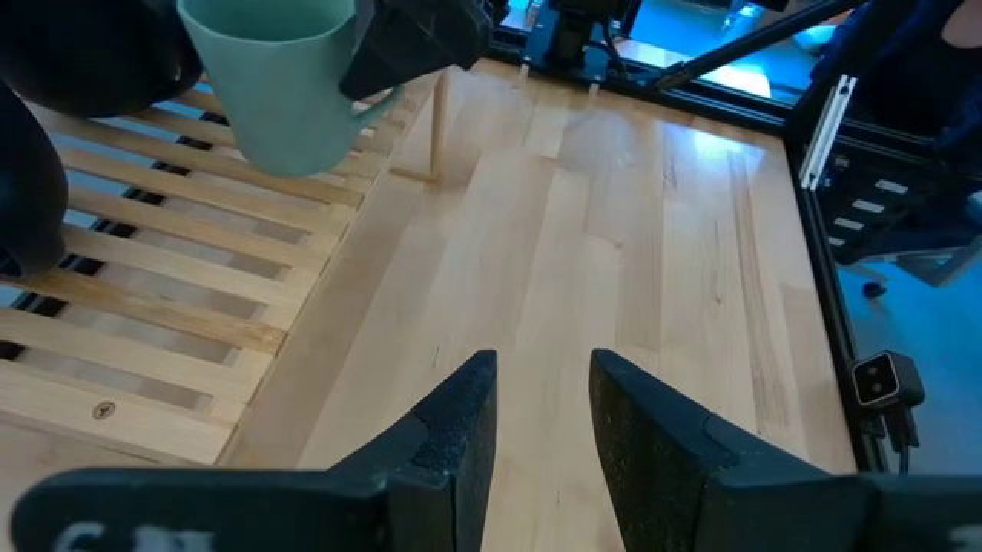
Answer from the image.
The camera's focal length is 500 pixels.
Estimate the distance from the fingertips to the handle at (x=370, y=115).
Options: 24 cm | 39 cm
-> 24 cm
Estimate the distance from the fingertips to the black mug at (x=32, y=170).
Options: 52 cm | 25 cm
-> 25 cm
Estimate the distance from the fingertips to the green mug at (x=273, y=45).
Options: 9 cm | 22 cm | 14 cm | 35 cm
-> 22 cm
